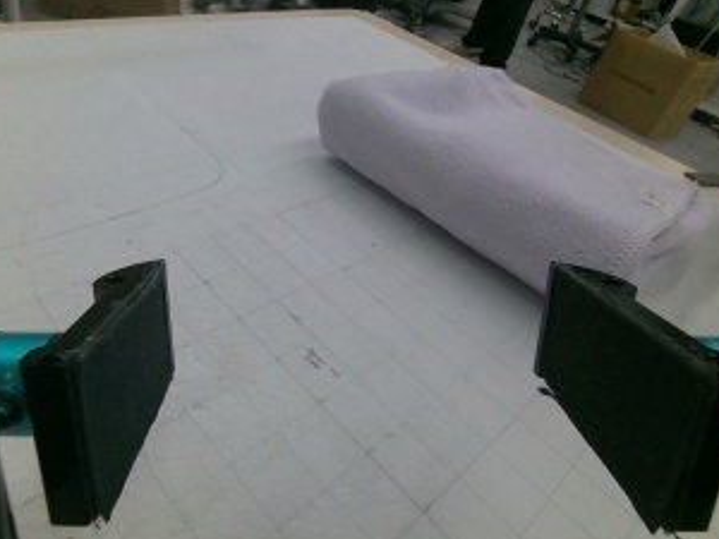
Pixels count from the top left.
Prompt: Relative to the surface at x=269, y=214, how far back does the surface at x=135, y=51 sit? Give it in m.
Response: I'd say 0.111 metres.

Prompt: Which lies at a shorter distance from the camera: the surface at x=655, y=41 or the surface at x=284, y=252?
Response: I'd say the surface at x=284, y=252.

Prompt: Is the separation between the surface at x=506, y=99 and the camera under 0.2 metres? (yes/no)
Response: No.

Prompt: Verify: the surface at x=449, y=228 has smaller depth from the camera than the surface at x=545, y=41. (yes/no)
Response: Yes.

